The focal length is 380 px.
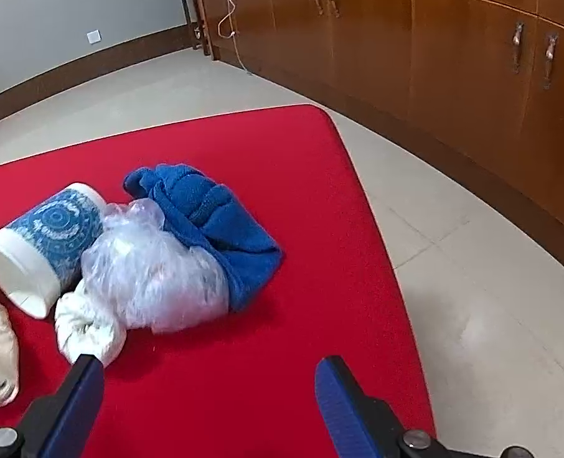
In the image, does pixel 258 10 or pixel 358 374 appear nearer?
pixel 358 374

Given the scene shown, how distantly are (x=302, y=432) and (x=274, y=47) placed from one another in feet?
5.630

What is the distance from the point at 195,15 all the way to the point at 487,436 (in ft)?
8.847

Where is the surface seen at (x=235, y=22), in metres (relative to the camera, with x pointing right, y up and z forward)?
(-0.197, 1.082, 1.787)

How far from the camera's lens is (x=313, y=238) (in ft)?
0.868

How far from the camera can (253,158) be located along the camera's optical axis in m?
0.351

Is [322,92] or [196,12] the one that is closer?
[322,92]

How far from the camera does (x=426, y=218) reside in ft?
3.208

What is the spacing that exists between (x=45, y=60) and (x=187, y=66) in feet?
3.325

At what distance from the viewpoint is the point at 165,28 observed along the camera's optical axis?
2.422 m

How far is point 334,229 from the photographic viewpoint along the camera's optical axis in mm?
270

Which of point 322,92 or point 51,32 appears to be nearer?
point 322,92

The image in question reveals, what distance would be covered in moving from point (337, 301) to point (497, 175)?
36.66 inches

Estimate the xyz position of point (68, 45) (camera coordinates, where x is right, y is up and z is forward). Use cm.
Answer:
(-137.9, 130.8, 211.1)

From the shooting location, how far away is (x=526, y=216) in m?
0.888

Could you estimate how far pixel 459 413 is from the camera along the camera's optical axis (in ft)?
1.904

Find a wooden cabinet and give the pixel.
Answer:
(516, 38)

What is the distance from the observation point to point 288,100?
5.295 feet
